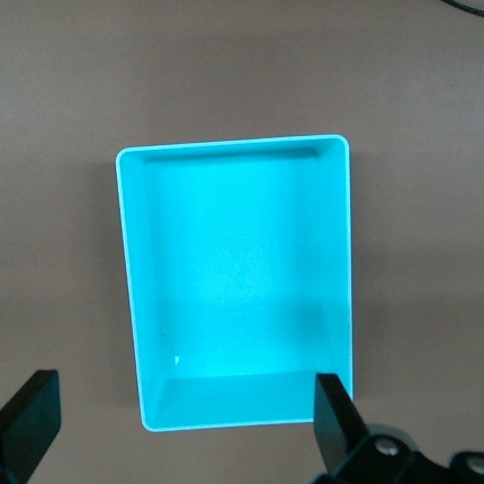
Robot self-check: advance 100 cm in gripper direction; still short of the turquoise bin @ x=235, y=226?
Answer:
No.
Which way to the turquoise bin from the tool tip, left or right?
Answer:
Right.
